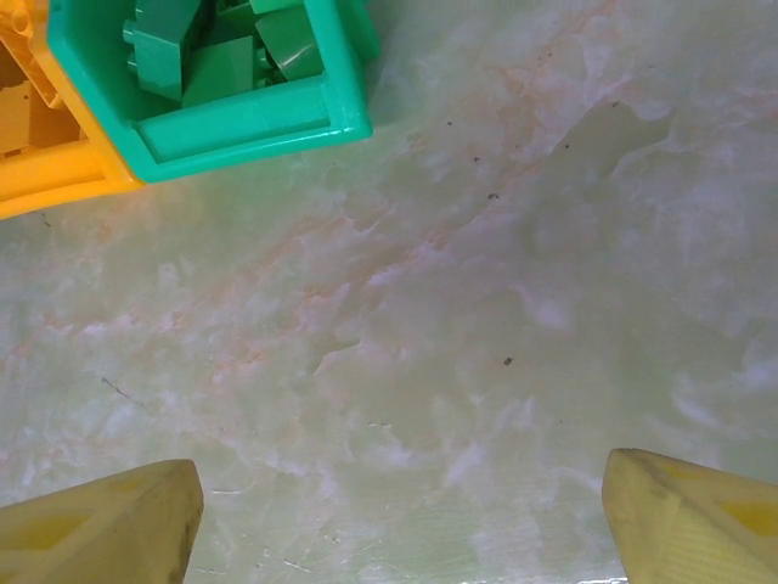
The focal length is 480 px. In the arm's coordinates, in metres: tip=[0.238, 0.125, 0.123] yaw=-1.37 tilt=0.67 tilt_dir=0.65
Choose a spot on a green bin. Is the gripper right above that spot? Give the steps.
Green bin: pixel (242, 129)
Spot straight below the gripper: (489, 420)
Error right in the image ≈ -0.094 m
Error up in the image ≈ 0.126 m
Image right, in the arm's axes = (cos(yaw), sin(yaw)) = (cos(-1.37), sin(-1.37)) = (0.199, -0.980)
Image up, in the arm's axes = (-sin(yaw), cos(yaw)) = (0.980, 0.199)
Move = error right × image right + error up × image up = -0.094 × (0.199, -0.980) + 0.126 × (0.980, 0.199) = (0.105, 0.117) m
New position = tip + move = (0.238, 0.125) + (0.105, 0.117) = (0.343, 0.242) m
Length of the move = √(0.105² + 0.117²) = 0.157 m
Lined up (within 0.02 m)? 0.157 ≥ 0.02, so no
